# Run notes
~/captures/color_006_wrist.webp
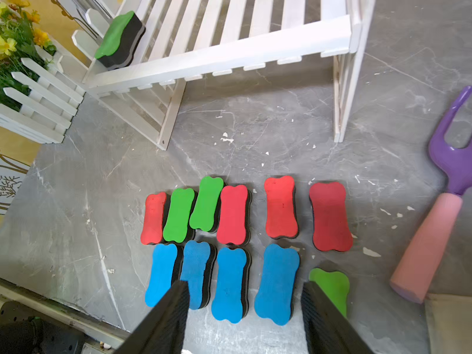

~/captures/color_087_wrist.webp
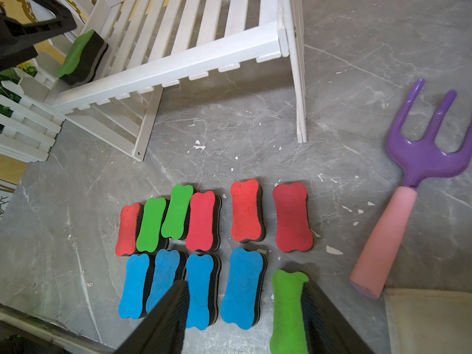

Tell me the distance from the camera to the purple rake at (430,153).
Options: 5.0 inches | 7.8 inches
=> 7.8 inches
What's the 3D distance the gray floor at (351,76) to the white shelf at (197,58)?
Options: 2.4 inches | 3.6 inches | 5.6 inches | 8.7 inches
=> 8.7 inches
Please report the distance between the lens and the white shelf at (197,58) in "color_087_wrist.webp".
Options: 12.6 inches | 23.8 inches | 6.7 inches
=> 6.7 inches
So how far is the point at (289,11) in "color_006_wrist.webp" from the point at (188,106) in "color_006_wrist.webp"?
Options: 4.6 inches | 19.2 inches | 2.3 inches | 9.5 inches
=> 9.5 inches
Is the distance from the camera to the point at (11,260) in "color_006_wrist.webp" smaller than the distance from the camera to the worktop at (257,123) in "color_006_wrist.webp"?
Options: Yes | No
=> No
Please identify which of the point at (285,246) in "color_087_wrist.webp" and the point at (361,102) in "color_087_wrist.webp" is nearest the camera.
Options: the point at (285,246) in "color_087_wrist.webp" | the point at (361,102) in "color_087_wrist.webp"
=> the point at (285,246) in "color_087_wrist.webp"
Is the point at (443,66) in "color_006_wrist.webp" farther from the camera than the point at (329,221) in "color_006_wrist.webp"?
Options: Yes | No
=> Yes
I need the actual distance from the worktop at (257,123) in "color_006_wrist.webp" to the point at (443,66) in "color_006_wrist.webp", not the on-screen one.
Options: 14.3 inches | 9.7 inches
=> 9.7 inches
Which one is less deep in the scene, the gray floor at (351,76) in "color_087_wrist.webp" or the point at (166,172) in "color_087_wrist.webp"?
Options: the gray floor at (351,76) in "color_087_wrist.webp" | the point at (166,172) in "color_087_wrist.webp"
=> the gray floor at (351,76) in "color_087_wrist.webp"
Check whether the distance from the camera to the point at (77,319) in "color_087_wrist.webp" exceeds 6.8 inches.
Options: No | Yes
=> Yes
